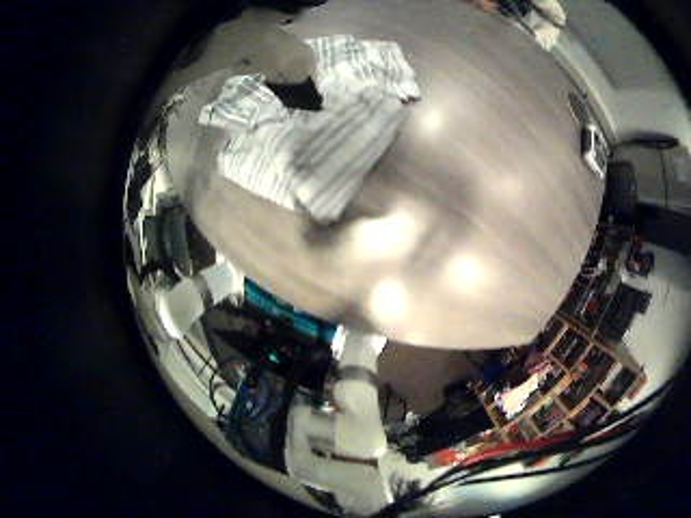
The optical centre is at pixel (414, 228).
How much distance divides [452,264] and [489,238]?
97 millimetres

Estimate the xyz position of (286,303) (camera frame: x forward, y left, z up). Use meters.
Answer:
(0.355, 0.366, -0.213)

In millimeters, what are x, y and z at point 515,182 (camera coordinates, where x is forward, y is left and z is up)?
(318, -222, 102)

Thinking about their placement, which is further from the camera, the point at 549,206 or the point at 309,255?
the point at 549,206

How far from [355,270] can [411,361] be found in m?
1.61

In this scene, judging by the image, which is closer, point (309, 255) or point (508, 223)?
point (309, 255)

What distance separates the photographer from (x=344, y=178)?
0.679 ft

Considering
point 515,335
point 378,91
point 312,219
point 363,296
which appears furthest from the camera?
point 515,335

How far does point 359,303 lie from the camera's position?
0.30 m

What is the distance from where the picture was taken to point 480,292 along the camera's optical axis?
0.34 m

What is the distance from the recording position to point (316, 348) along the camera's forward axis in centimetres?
38.2

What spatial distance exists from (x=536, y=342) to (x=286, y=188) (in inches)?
102.16

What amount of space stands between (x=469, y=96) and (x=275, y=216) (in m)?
0.46

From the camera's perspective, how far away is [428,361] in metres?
1.35

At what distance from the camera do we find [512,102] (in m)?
0.29

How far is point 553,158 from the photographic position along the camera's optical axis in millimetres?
333

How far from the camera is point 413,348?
1289 mm

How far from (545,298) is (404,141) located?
0.60 metres

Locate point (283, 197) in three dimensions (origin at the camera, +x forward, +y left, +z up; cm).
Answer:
(23.4, 23.1, 5.4)

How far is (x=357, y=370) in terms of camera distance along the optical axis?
269mm

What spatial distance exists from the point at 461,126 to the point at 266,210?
409 mm

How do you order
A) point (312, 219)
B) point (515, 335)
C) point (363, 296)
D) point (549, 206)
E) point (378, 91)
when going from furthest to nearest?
point (515, 335), point (549, 206), point (363, 296), point (312, 219), point (378, 91)

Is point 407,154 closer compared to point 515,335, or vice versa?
point 407,154
